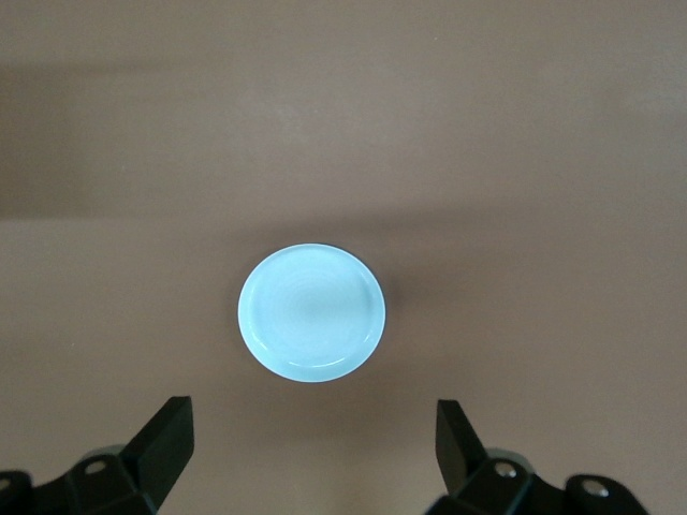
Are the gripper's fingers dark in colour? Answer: Yes, they're black.
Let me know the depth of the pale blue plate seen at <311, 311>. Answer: Estimated at 541 mm.
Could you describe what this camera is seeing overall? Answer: A round, pale blue plate sits on a plain, greyish-brown surface with soft shadows across it. Two black gripper fingers reach in from the bottom corners, and nothing is held between them.
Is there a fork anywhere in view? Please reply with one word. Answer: No
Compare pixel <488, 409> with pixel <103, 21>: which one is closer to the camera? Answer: It looks like pixel <103, 21> is nearer.
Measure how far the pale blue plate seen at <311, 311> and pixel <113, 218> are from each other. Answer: Roughly 272 mm in a straight line.
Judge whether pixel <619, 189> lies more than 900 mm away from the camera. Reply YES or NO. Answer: NO
